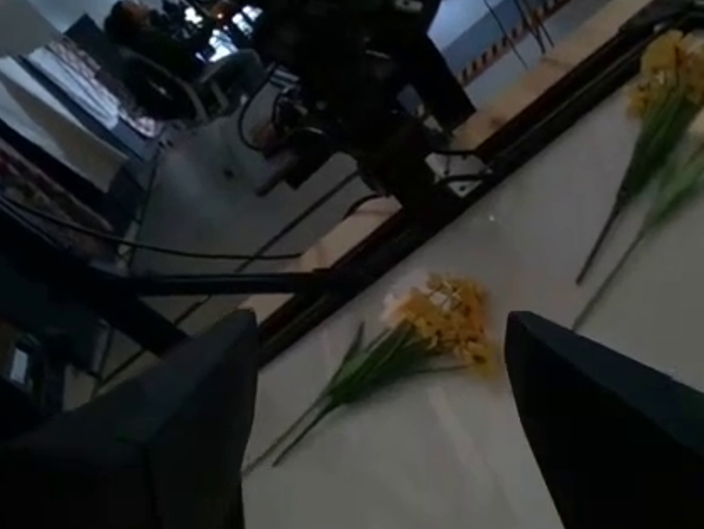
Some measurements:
<question>my fingertips and the stem located at (598, 294): how far apart in inches?</question>
<answer>17.2</answer>
